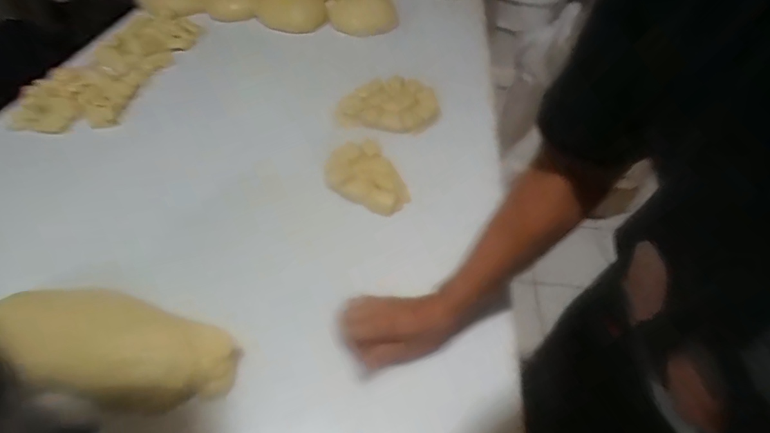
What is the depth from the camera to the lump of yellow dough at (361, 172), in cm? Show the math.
Opposite edges: (338, 146), (390, 215)
Real size parallel to the image plane ≈ 15.3 cm
Size in pixels = √((390 − 338)² + (215 − 146)²) = 86 px
Focal length ≈ 400 px
Distance from the camera = focal length × real size ÷ size in pixels = 400 × 15.3 ÷ 86 = 71.2 cm
